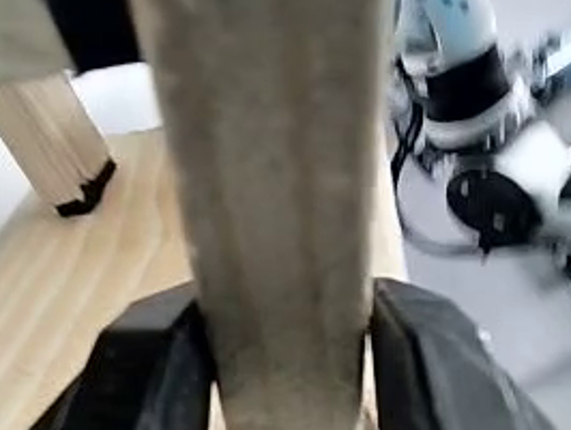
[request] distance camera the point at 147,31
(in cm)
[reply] The point at 147,31 has a depth from the camera of 5.6 cm.
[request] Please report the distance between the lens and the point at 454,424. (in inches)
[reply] In camera coordinates, the point at 454,424 has a depth of 2.4 in.
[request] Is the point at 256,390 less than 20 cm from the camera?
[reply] Yes.
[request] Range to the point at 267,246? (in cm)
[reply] The point at 267,246 appears at a camera distance of 7.2 cm.
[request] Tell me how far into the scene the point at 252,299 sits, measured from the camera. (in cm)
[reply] Measured from the camera, the point at 252,299 is 7.8 cm away.
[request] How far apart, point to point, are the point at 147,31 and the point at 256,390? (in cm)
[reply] A straight line from the point at 147,31 to the point at 256,390 would be 5.3 cm long.
